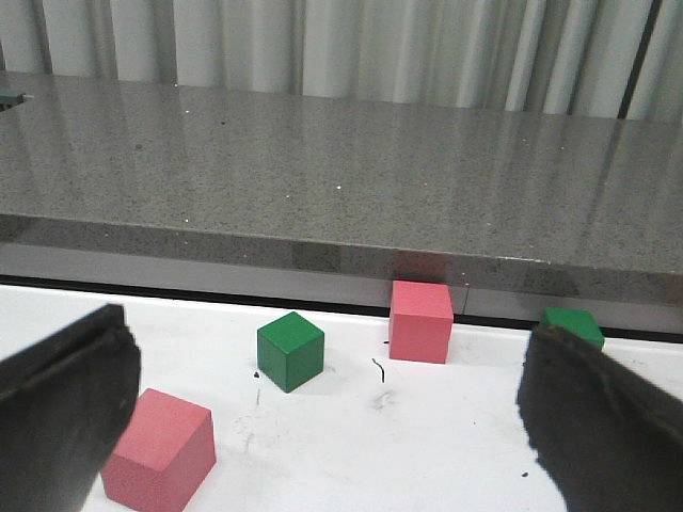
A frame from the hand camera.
width of the green cube located at 290,350: 0.076 m.
the green cube located at 290,350/the pink cube located at 163,449 farther from lens: The green cube.
